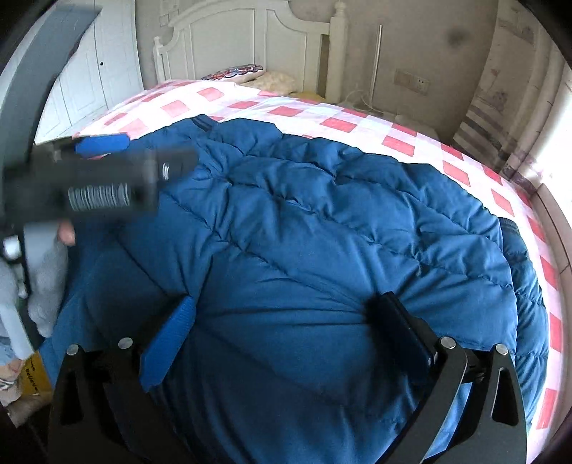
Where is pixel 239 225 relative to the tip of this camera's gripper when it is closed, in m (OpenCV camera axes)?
(-0.032, -0.042, 0.007)

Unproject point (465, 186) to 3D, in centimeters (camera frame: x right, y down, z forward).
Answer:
(27.7, -7.5, 25.4)

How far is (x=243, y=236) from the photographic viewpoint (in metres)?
0.13

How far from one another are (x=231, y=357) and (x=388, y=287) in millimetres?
87

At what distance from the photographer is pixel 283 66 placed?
3.017 ft

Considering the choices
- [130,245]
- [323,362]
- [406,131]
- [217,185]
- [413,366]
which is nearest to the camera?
[413,366]

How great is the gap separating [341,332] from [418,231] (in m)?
0.09

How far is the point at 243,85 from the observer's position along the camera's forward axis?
2.673ft

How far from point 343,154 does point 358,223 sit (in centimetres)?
7.2

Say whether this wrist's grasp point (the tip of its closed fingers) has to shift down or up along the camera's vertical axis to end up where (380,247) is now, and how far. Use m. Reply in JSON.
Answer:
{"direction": "up", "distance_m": 0.029}

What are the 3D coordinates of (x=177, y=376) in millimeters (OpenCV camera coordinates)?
(-52, 67, 77)

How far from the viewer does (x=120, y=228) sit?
0.14 meters

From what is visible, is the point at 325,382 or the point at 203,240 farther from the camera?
the point at 203,240

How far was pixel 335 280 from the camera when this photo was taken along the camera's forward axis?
0.11m

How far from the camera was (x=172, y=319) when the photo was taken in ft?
0.25

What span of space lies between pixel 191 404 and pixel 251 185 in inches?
5.81

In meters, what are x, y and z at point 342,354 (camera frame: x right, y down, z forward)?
(0.025, 0.055, 0.087)

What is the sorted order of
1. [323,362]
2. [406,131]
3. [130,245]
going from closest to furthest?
[323,362], [130,245], [406,131]

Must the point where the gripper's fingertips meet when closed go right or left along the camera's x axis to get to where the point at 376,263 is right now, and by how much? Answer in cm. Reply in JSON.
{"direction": "right", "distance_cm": 4.8}

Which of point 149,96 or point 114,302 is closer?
point 114,302

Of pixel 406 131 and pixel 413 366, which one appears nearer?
pixel 413 366

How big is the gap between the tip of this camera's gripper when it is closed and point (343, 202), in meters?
0.07

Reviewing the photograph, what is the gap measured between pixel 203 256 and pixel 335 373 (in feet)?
0.32

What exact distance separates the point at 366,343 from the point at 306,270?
0.163 feet

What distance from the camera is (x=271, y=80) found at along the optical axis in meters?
0.88

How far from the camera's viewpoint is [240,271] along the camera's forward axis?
0.12 metres

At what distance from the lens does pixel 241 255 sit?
4.88 inches
